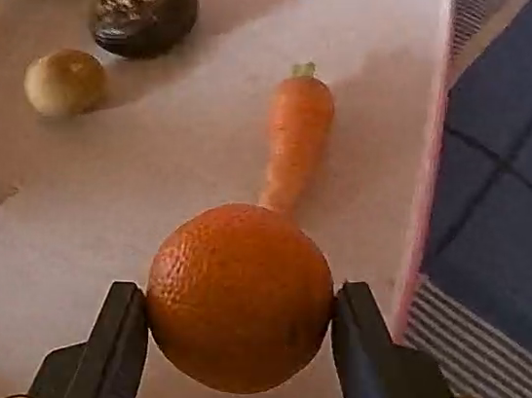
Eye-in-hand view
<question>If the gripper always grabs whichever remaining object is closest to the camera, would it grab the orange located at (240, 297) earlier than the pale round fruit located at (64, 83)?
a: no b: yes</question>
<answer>b</answer>
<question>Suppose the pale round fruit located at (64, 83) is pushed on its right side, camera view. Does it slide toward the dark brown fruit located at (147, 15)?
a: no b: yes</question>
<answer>a</answer>
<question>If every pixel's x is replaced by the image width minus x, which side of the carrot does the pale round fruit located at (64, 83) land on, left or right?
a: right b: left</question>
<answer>a</answer>
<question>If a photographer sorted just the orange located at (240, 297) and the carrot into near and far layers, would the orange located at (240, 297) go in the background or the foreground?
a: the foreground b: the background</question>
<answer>a</answer>
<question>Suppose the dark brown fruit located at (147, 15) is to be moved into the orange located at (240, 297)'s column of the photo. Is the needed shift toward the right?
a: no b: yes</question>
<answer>b</answer>
